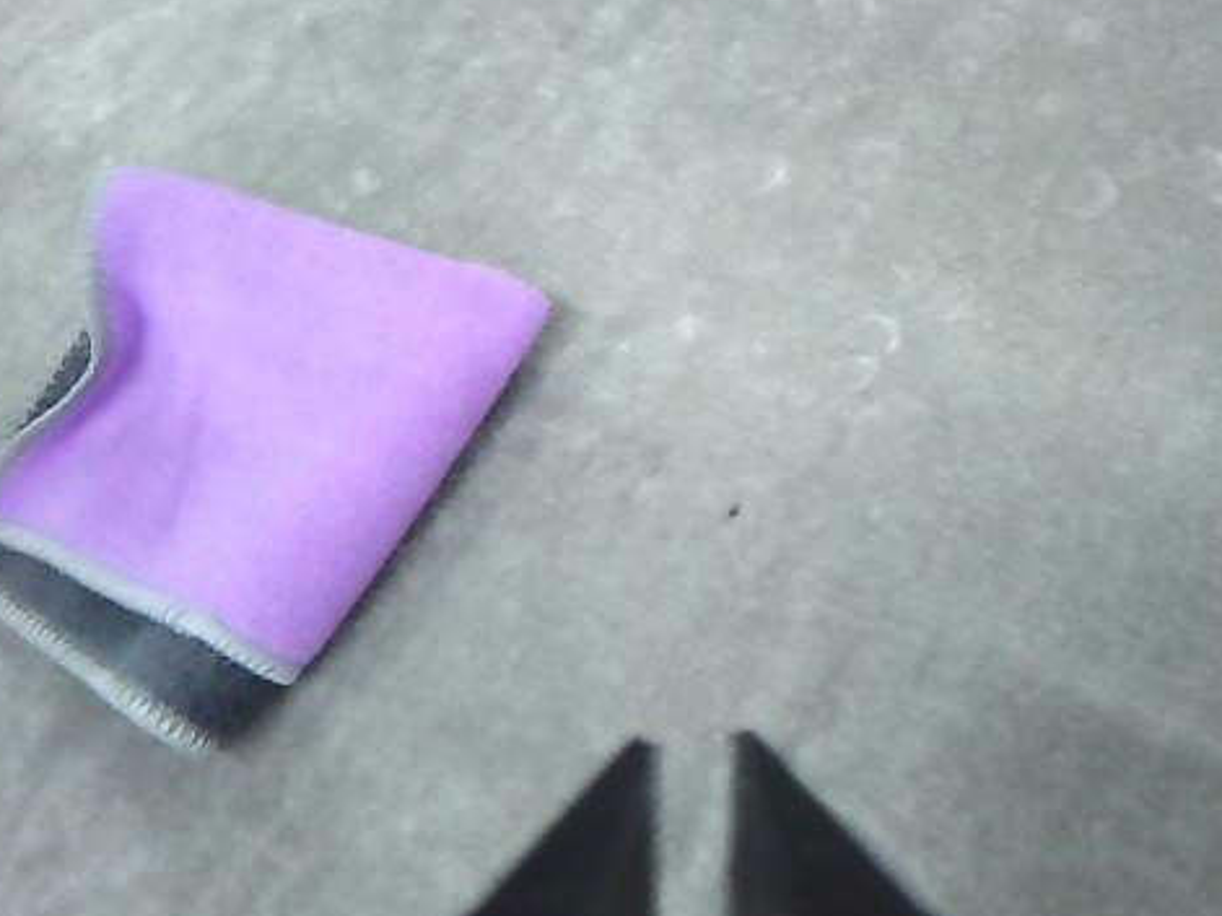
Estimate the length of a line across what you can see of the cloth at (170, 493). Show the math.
True span ≈ 12.7 cm
Edge pixels: (62, 662), (340, 230)
Apparent span = sqrt((340 - 62)^2 + (662 - 230)^2) = 514 px
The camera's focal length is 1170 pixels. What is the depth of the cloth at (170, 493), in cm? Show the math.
Depth = focal length * true span / apparent span = 1170 * 12.7 / 514 = 28.9 cm
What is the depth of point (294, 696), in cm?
28.2
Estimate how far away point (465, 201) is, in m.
0.346
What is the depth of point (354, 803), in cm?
26.5
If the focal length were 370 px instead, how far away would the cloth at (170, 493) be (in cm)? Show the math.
Depth = focal length * true span / apparent span = 370 * 12.7 / 514 = 9.1 cm
